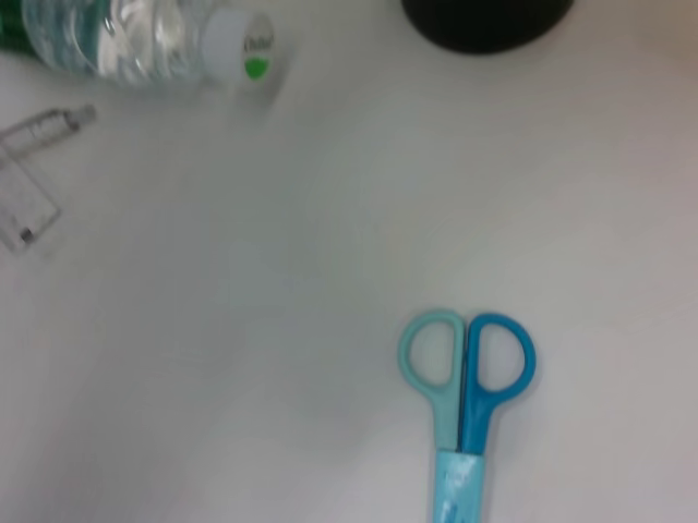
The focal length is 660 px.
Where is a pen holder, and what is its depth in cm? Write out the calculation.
Location: (464, 26)
Edges: (416, 27), (552, 27)
Apparent span = 552 - 416 = 136 px
Real span: about 5.7 cm
Distance from the camera = focal length * real span / apparent span = 660 * 5.7 / 136 = 27.7 cm
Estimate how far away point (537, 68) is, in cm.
27.9
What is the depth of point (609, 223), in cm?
25.9
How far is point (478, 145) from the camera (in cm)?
27.7
